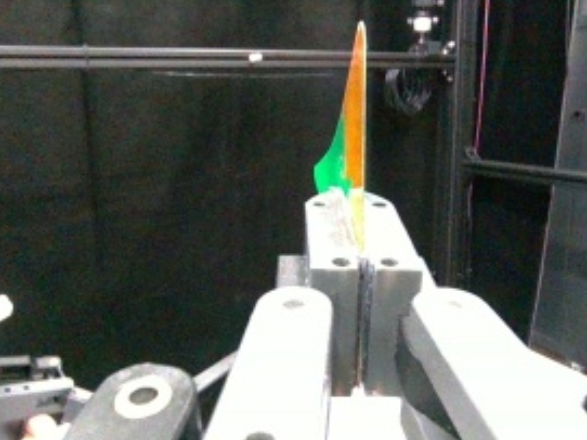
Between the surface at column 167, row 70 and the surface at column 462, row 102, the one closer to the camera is the surface at column 167, row 70.
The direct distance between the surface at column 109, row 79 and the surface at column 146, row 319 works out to 2 ft.
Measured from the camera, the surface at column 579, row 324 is 5 ft away.
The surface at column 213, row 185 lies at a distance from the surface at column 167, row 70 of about 1 ft.
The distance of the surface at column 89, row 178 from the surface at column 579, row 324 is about 5 ft.
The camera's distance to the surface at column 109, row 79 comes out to 3 ft.
